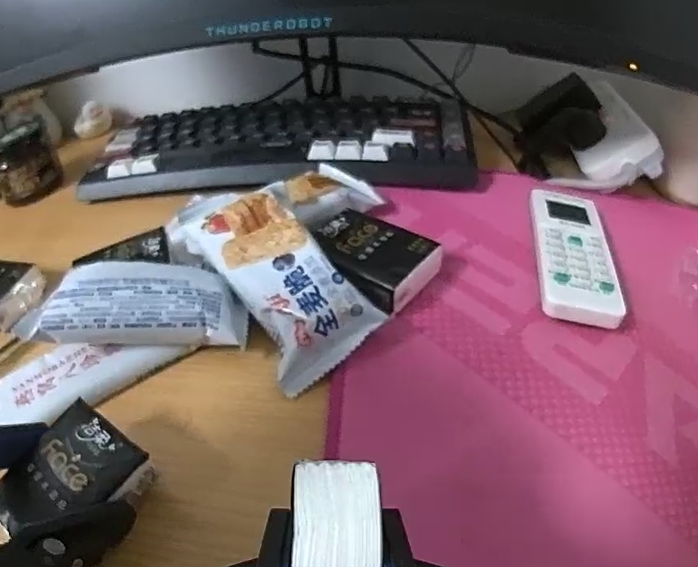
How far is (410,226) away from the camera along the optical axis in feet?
1.003

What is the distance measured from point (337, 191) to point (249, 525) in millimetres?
196

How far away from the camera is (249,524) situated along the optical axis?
0.168 m

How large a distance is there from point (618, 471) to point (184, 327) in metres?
0.201

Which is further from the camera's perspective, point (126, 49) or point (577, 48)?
point (126, 49)

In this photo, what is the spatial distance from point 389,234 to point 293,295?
0.236ft

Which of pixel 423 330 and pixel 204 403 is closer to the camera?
pixel 204 403

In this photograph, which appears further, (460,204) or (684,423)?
(460,204)

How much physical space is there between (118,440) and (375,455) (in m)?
0.100

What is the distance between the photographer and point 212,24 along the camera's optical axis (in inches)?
10.22

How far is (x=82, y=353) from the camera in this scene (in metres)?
0.225

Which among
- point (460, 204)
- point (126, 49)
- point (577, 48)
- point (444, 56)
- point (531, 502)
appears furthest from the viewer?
point (444, 56)

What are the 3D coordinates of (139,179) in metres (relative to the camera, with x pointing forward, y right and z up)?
(0.356, -0.158, 0.087)

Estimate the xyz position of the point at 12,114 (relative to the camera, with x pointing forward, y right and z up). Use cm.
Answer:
(43.4, -35.7, 20.9)

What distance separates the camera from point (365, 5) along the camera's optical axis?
0.248m

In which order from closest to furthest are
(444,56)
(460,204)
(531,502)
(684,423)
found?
1. (531,502)
2. (684,423)
3. (460,204)
4. (444,56)

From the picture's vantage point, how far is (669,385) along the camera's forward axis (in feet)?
0.690

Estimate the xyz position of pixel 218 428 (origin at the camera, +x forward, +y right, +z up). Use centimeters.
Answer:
(20.2, -5.6, -6.1)

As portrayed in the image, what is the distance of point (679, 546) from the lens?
0.485ft

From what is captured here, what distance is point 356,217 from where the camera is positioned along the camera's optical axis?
27.7 cm

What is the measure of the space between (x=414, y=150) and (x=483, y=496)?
0.243 m

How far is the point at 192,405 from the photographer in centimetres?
21.2

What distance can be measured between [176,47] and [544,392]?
0.913 feet
